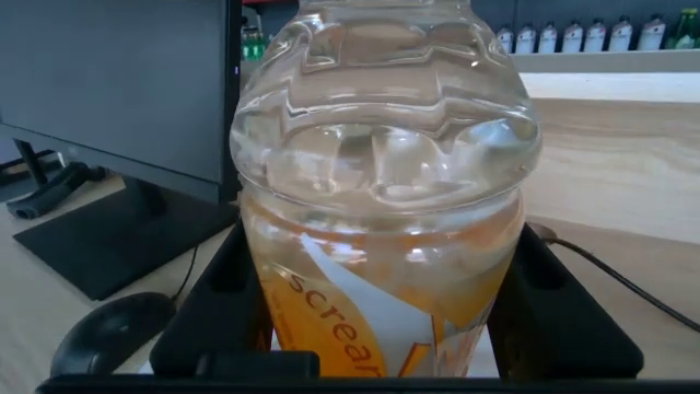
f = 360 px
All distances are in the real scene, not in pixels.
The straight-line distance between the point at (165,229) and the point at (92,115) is one hundred thirty-nine millimetres.
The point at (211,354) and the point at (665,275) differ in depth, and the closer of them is the point at (211,354).
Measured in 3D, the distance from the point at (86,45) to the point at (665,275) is five hundred fifty-seven millimetres.
